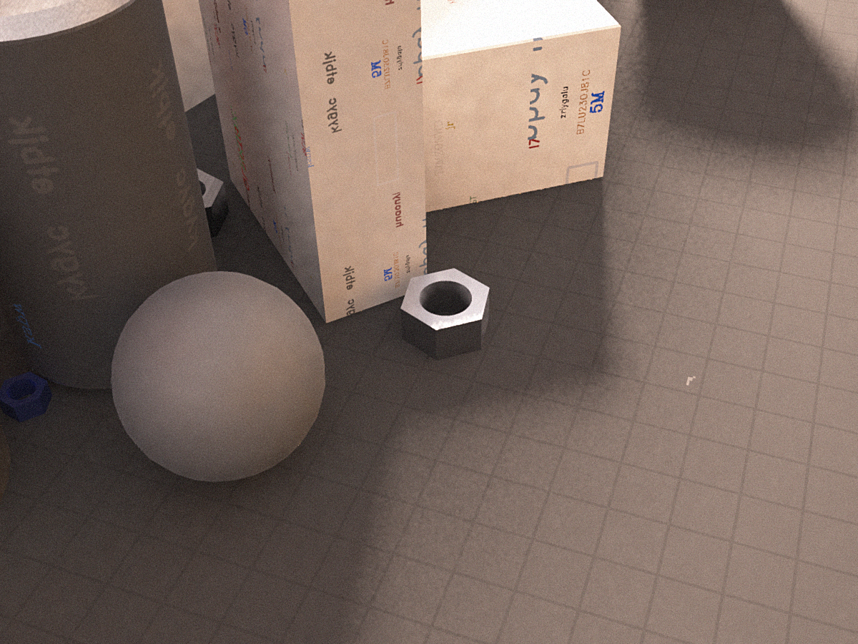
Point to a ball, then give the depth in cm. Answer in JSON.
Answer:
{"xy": [218, 376], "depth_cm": 25.0}

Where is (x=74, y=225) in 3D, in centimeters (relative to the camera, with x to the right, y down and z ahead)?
(-9.3, -2.5, 26.8)

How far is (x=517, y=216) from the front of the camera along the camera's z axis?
14.75 inches

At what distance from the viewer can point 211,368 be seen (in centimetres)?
25.0

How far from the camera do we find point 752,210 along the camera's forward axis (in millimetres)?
375

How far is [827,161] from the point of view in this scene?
0.397 m

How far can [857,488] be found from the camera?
11.11 inches

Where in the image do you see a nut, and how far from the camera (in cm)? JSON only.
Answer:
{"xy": [445, 298], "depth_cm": 33.3}

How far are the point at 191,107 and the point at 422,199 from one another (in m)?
0.159

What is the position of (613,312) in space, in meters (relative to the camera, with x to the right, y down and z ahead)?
(0.061, -0.003, 0.336)

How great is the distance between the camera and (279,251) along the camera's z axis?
360 millimetres

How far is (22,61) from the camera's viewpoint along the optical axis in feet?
0.772

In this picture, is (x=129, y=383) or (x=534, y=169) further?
(x=534, y=169)

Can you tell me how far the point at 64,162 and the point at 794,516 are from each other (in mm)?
211

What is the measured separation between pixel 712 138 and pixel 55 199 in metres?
0.260

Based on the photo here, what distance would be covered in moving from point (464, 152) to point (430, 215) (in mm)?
27

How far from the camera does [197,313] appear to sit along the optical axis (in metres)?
0.255

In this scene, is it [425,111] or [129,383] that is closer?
[129,383]

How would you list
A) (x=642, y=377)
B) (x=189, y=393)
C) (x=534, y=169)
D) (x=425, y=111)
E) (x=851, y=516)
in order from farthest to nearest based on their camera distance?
(x=534, y=169) → (x=425, y=111) → (x=642, y=377) → (x=851, y=516) → (x=189, y=393)
